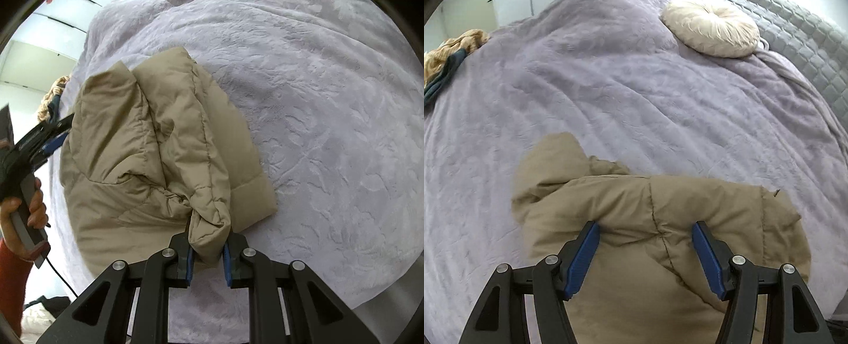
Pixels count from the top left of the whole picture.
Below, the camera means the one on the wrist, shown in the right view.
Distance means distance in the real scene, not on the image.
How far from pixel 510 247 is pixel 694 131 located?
36.2cm

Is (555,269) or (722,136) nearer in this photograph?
(555,269)

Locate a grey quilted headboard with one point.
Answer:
(820, 65)

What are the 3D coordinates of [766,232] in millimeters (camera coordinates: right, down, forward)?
(100, 46, 107)

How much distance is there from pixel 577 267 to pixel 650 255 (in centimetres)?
5.8

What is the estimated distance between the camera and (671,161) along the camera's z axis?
0.29 metres

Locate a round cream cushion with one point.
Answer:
(712, 27)

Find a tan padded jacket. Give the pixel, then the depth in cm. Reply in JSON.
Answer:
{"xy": [644, 241], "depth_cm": 12.5}

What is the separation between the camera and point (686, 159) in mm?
292

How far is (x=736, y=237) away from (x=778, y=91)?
55.2 cm

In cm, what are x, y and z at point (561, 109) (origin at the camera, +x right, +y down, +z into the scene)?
(-15.0, -12.4, 32.6)

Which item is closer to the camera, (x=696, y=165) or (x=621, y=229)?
(x=621, y=229)

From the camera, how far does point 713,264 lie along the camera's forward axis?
0.250ft

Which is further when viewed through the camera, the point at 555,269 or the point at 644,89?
the point at 644,89

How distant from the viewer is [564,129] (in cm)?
30.6

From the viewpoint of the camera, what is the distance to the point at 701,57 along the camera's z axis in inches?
19.82

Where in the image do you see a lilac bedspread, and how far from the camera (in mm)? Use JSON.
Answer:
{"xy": [615, 94], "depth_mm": 352}

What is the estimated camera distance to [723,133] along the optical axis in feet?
1.07

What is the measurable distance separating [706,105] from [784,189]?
0.25 metres

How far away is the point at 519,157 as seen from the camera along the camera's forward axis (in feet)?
0.89

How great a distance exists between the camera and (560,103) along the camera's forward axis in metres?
0.33
